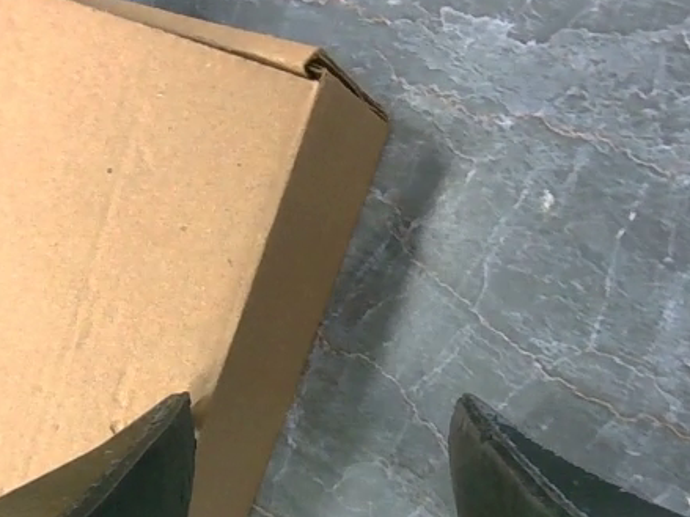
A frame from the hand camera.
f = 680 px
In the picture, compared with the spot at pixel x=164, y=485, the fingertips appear higher.
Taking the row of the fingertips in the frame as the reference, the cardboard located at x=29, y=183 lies above it.
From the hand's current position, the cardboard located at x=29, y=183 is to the left.
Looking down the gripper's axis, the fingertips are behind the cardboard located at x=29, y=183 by 5 cm.
